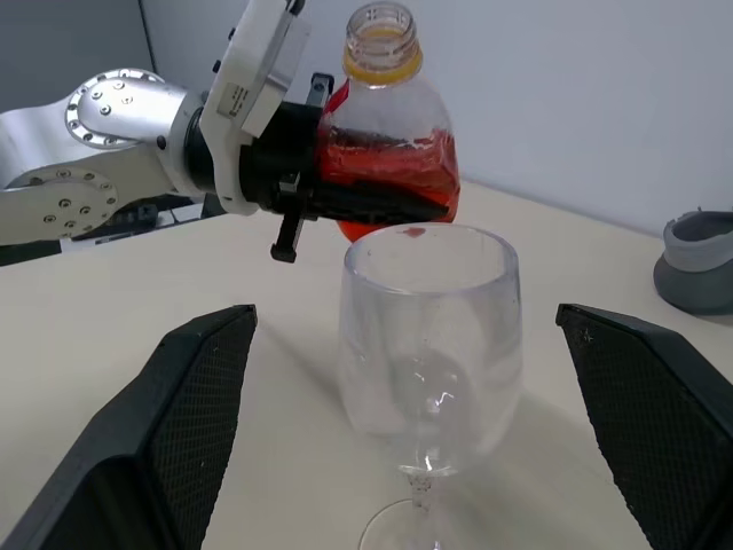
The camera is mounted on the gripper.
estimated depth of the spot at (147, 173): 25.3cm
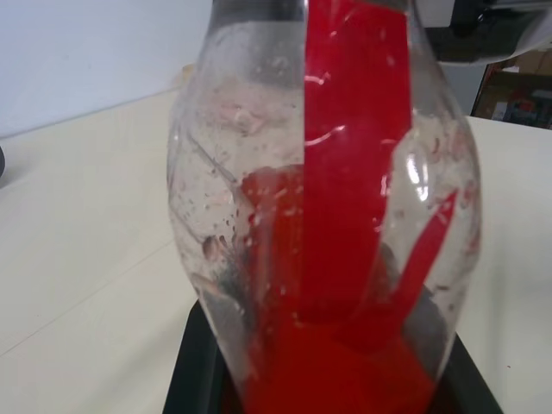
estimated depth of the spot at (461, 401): 6.0cm
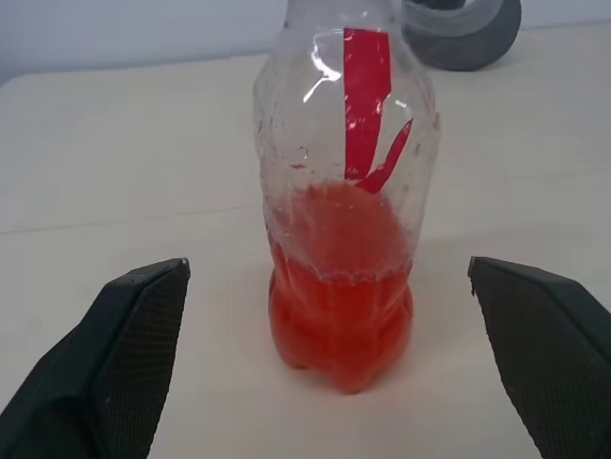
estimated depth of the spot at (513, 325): 8.4cm
